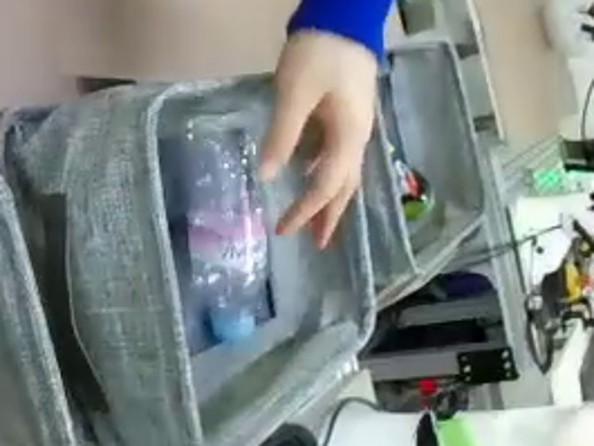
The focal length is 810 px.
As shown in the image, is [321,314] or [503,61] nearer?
[321,314]

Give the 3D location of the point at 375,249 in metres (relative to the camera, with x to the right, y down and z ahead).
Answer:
(0.073, 0.025, 0.755)

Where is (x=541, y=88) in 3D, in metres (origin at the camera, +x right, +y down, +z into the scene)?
(0.725, -0.392, 2.310)

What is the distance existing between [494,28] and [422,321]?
98.2 cm

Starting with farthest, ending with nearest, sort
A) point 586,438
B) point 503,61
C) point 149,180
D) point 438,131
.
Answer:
point 503,61, point 438,131, point 586,438, point 149,180

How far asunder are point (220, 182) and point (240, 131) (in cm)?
5.6

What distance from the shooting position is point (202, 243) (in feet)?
1.936

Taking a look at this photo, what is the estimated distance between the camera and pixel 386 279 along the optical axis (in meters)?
0.759

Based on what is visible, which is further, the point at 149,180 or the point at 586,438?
the point at 586,438

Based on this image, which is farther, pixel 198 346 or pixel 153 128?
pixel 198 346

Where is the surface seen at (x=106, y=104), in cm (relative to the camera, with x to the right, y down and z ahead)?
(-10.1, -6.4, 42.4)

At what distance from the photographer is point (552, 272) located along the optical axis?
204.3 centimetres

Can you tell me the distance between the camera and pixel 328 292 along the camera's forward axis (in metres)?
0.681

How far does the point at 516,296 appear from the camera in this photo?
6.474 ft

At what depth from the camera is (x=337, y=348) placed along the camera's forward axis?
0.637m

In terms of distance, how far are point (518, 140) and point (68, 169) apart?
5.692 feet

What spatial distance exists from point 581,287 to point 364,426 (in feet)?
5.054

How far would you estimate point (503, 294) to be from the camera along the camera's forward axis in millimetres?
1986

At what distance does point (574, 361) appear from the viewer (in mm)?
2237

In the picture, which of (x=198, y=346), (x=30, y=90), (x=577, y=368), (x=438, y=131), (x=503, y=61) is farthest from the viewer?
(x=577, y=368)

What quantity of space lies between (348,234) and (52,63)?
0.285 meters

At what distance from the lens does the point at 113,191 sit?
40.6 cm

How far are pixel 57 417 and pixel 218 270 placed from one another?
240 millimetres
